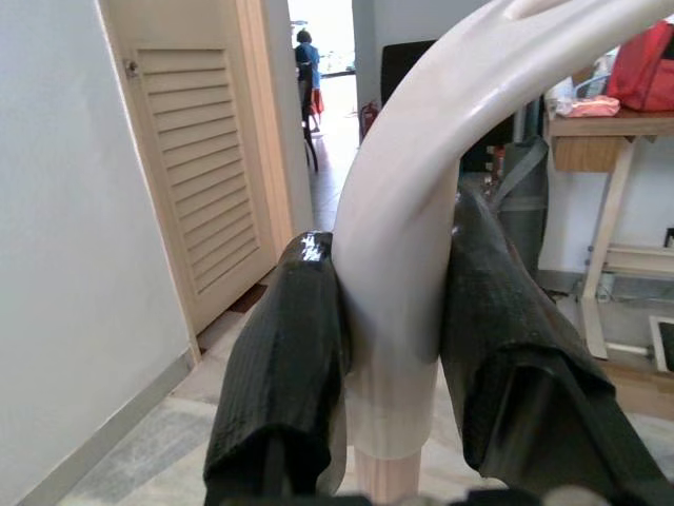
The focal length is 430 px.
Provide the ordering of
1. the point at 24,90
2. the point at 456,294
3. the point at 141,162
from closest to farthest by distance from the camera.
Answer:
the point at 456,294, the point at 24,90, the point at 141,162

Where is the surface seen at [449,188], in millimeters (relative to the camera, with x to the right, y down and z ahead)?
(16, -8, 62)

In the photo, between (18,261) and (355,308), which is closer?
(355,308)

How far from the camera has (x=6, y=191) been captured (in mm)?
832

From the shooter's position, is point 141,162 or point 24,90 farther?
point 141,162

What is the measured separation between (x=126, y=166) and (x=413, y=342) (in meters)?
1.145

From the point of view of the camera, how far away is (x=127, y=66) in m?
1.158

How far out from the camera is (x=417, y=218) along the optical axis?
0.063 metres

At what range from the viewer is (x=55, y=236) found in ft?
3.011

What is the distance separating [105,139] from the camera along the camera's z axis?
1007 mm

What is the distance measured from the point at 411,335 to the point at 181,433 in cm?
121.9

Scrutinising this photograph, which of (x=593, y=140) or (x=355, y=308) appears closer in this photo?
(x=355, y=308)

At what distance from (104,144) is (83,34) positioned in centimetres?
23.8

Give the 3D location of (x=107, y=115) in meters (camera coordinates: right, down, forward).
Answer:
(-0.543, -0.308, 1.006)

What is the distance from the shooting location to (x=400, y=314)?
73 mm

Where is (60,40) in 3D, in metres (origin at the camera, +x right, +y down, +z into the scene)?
(-0.585, -0.432, 0.900)

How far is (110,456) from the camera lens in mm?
1067

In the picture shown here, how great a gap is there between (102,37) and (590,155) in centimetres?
115.9

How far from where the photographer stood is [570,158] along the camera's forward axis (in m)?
1.012

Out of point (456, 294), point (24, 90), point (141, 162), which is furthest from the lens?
point (141, 162)

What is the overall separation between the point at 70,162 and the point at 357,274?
1062mm

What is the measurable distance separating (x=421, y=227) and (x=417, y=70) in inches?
0.98

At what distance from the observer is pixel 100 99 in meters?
0.987
